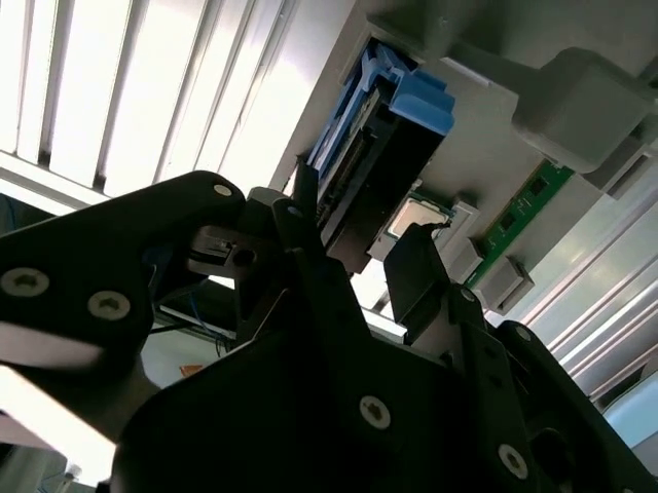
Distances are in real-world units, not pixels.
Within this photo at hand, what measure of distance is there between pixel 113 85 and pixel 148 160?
0.05 metres

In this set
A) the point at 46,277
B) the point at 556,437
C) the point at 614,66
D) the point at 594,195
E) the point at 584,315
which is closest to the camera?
the point at 46,277

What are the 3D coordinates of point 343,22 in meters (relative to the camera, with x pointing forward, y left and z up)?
(0.234, -0.009, 0.129)

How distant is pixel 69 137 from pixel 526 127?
0.29 metres

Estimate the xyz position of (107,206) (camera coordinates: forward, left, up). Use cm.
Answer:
(8.4, 4.6, 0.8)

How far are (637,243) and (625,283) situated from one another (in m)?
0.04

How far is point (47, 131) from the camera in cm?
28.1

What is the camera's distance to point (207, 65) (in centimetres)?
25.1

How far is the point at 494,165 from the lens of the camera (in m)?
0.27

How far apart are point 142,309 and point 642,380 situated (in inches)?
16.22

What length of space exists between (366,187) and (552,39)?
18.7cm

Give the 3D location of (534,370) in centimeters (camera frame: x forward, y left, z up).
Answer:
(10.4, -5.3, -3.3)

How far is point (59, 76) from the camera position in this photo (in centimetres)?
25.9

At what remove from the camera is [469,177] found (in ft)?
0.90

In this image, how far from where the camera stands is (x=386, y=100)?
0.366ft

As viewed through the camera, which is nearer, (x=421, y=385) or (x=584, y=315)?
(x=421, y=385)

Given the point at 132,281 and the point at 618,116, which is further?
the point at 618,116

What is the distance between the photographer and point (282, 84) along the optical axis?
10.03 inches

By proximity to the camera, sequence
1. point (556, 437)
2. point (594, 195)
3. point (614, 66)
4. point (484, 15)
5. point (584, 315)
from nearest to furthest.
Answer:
1. point (556, 437)
2. point (614, 66)
3. point (484, 15)
4. point (594, 195)
5. point (584, 315)

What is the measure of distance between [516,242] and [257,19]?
231mm

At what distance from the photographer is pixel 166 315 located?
4.019 ft

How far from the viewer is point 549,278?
320mm

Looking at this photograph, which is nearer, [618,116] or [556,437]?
[556,437]
